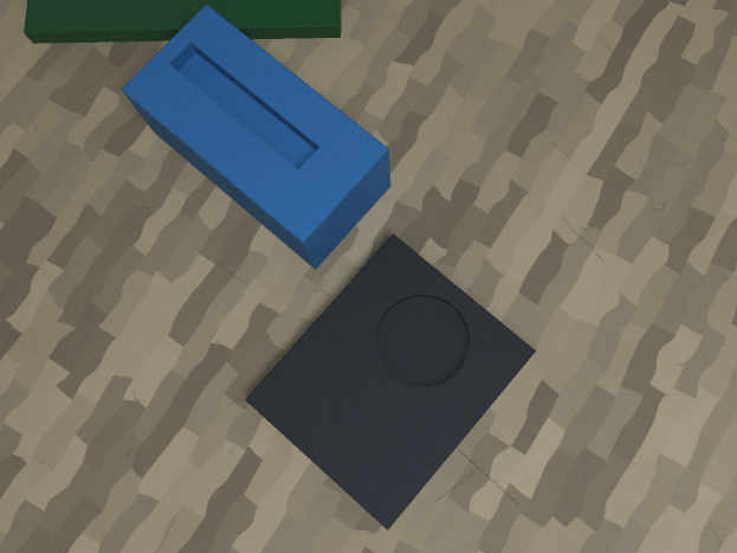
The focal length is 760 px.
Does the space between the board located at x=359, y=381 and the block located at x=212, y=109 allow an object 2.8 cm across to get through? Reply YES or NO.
NO
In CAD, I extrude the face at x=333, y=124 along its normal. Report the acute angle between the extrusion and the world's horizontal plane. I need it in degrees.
90 deg
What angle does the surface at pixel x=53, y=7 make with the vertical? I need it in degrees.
90 deg
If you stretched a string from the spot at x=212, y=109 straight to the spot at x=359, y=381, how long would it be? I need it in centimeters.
11.1 cm
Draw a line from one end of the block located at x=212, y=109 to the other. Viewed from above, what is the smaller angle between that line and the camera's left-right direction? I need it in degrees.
41 deg
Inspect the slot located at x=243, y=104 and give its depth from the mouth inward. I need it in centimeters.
0.7 cm
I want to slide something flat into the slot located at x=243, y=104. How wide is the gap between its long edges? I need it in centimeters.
1.1 cm
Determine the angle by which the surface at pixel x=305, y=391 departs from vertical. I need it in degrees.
90 deg
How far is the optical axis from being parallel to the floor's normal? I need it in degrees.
14 deg
